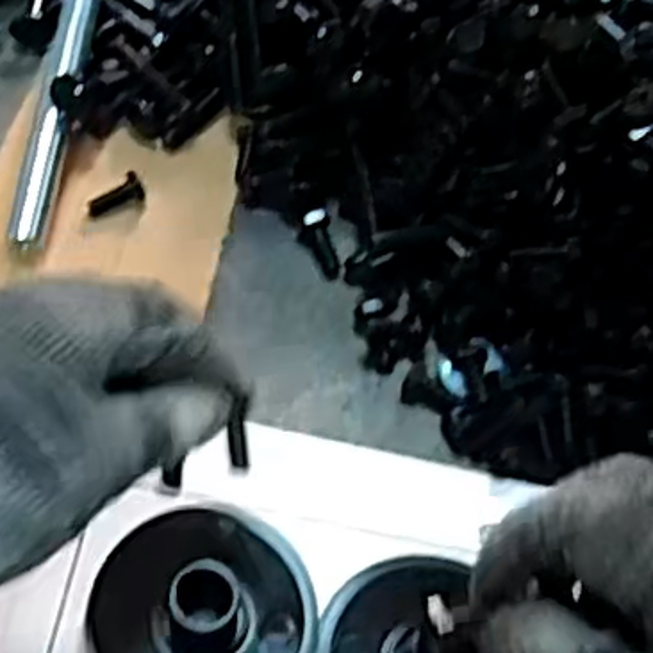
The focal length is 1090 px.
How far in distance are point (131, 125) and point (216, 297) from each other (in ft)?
0.311

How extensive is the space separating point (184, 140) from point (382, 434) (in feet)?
0.521

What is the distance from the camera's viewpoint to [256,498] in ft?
1.205

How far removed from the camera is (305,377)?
0.415m

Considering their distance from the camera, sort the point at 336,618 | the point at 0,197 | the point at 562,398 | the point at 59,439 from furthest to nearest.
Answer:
the point at 0,197 → the point at 562,398 → the point at 336,618 → the point at 59,439

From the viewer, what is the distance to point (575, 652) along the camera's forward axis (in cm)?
27.1

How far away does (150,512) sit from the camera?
0.362 m

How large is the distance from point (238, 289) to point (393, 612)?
143 millimetres

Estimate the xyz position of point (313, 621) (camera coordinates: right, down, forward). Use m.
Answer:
(-0.005, 0.094, 0.351)

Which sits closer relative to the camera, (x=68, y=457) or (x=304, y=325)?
(x=68, y=457)

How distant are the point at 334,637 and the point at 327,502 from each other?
45mm

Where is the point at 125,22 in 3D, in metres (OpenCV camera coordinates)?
(-0.089, -0.136, 0.479)

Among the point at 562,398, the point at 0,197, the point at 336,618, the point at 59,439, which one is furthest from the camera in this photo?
the point at 0,197

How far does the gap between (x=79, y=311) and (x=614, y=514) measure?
5.49 inches

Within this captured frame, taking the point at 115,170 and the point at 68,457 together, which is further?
the point at 115,170

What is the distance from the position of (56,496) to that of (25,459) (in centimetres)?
1.4

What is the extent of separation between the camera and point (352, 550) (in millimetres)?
363

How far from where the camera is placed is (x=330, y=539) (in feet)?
1.193

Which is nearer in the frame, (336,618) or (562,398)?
(336,618)

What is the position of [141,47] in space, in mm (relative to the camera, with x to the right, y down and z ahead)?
(-82, -124, 476)

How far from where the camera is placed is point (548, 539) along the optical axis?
0.902ft

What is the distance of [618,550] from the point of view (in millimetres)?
265

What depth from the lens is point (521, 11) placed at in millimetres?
399
